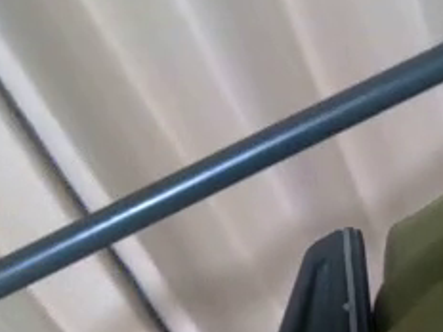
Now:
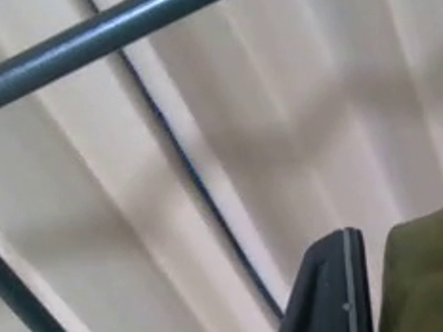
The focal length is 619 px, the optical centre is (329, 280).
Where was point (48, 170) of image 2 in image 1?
[7, 321]
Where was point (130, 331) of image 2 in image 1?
out of view
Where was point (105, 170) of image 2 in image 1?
[66, 316]
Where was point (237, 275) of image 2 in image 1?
out of view
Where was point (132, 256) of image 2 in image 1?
out of view
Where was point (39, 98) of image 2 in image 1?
out of view
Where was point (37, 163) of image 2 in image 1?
out of view
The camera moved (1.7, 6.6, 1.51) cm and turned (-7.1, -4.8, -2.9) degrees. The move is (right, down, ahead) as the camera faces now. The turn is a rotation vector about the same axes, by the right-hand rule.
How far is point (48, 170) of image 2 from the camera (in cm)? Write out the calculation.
Match in image 1: (7, 321)
Lens distortion: small
Corrected for the turn = (7, 321) rotated by (7.1, 4.8, 2.9) degrees = (70, 230)
Disparity in y = 230 - 170 = 60 px
Pixels from centre = 230 - 280 = -50 px
Depth = (focal length * move down - pixels from centre * move ahead) / disparity = (619 * 6.6 - (-50) * 1.51) / 60 = (4085.4 - (-75.5)) / 60 = 4160.9 / 60 = 69.3 cm
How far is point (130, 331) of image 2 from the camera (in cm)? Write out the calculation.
Match in image 1: out of view, so can't triangulate
Depth by eye ~ 81.6 cm
